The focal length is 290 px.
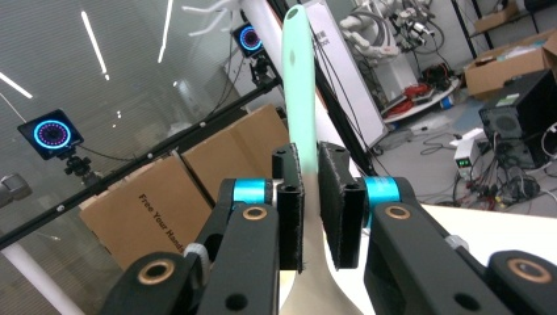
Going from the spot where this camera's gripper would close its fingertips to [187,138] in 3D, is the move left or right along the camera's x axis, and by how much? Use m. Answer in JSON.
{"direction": "left", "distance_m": 0.404}

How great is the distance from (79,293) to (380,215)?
305.7 cm

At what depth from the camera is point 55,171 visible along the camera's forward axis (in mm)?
2332

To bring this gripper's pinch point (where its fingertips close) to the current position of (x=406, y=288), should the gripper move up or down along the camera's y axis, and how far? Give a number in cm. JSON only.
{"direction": "down", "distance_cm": 1.7}

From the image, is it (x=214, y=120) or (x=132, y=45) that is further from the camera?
(x=132, y=45)

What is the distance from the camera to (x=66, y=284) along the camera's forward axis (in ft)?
7.597

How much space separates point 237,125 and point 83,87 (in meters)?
1.459

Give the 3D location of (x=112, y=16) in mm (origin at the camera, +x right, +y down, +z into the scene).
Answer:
(-1484, -1251, 2521)

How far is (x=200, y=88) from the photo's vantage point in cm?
285.7

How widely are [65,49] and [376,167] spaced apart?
2773mm

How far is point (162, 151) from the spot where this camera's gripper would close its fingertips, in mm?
1158

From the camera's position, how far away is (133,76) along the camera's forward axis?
2.595m

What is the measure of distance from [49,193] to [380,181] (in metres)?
2.954

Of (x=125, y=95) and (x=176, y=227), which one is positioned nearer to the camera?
(x=176, y=227)

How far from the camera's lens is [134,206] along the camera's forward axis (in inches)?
68.90

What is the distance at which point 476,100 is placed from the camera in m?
2.427

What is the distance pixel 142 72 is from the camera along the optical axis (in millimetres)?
2629

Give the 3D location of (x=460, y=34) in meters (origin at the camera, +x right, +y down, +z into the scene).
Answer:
(1.776, -1.194, 2.768)

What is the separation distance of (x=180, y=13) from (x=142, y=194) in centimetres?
193.3

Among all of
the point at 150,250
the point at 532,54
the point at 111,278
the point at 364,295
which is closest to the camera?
the point at 364,295

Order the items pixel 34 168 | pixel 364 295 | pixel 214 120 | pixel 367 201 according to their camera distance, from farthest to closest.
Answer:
1. pixel 34 168
2. pixel 214 120
3. pixel 364 295
4. pixel 367 201

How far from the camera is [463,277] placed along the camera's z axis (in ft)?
0.157

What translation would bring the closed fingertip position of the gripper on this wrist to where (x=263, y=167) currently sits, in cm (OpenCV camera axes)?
(-12.4, 7.3, 200.6)

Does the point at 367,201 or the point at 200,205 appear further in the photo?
the point at 200,205

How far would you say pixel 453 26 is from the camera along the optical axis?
109.52 inches

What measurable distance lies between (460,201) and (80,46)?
3.036 meters

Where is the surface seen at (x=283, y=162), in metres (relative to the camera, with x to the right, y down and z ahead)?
(0.001, 0.002, 0.096)
